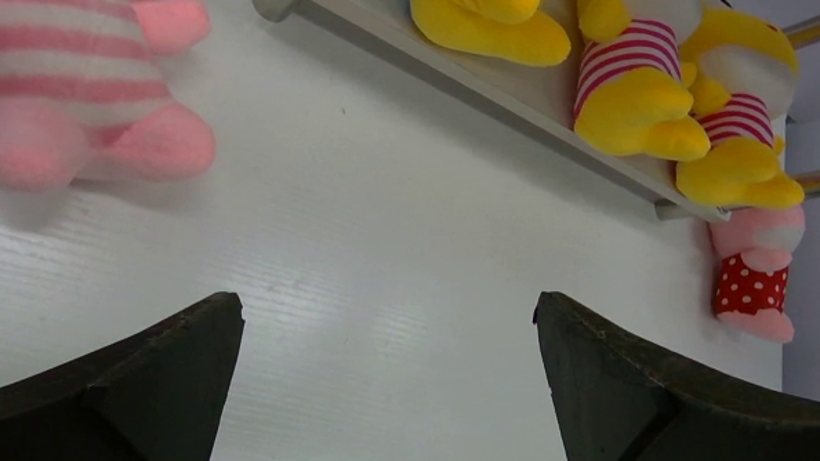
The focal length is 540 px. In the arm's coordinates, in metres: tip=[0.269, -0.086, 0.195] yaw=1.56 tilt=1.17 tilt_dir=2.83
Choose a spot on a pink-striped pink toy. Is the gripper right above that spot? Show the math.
Pink-striped pink toy: pixel (68, 43)
Going straight down, the gripper lands at: (204, 324)
Gap right in the image ≈ -0.080 m
Gap up in the image ≈ 0.109 m
Image right, in the arm's axes = (cos(yaw), sin(yaw)) = (cos(1.56), sin(1.56)) = (0.011, 1.000)
Image up, in the arm's axes = (-sin(yaw), cos(yaw)) = (-1.000, 0.011)
Move = gap right · image right + gap up · image up = -0.080 · (0.011, 1.000) + 0.109 · (-1.000, 0.011) = (-0.110, -0.079) m
New position = tip + move = (0.269, -0.086) + (-0.110, -0.079) = (0.159, -0.165) m
Distance to move = √((-0.110)² + (-0.079)²) = 0.135 m
Lined up (within 0.02 m)? 0.135 ≥ 0.02, so no
